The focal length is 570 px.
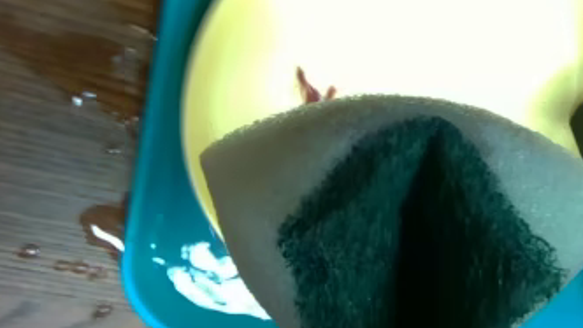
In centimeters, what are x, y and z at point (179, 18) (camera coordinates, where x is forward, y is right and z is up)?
(22.7, -4.2, 5.6)

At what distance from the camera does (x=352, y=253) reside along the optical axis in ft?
0.213

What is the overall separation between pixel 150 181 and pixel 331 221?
20.0cm

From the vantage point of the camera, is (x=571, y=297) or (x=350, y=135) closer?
(x=350, y=135)

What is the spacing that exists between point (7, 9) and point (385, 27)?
142mm

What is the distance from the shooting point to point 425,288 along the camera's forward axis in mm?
65

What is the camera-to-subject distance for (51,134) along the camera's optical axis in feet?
0.799

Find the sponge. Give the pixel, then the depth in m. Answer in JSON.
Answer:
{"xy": [404, 234], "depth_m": 0.066}

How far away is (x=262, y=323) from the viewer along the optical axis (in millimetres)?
287

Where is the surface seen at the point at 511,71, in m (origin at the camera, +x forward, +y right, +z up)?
(0.243, 0.099, 0.042)

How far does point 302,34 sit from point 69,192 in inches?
4.64

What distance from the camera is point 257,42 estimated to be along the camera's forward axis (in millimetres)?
229

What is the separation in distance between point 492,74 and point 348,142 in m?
0.196

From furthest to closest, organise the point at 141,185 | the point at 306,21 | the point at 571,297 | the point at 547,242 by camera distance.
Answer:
the point at 571,297 > the point at 141,185 > the point at 306,21 > the point at 547,242

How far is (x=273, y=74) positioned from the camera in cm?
23.4

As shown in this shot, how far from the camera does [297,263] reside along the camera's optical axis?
0.215ft

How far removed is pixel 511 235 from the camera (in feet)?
0.203

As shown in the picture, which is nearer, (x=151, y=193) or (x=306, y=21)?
(x=306, y=21)
